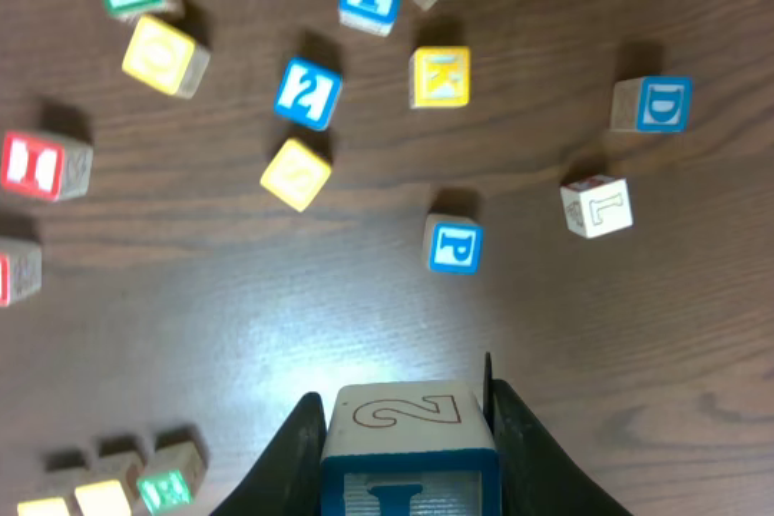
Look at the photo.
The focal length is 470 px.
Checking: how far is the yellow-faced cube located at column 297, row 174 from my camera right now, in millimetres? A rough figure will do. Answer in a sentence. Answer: The yellow-faced cube located at column 297, row 174 lies at roughly 265 millimeters from the camera.
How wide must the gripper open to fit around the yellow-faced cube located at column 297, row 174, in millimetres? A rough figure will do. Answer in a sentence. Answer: A grasp on the yellow-faced cube located at column 297, row 174 requires a jaw opening of about 31 millimeters.
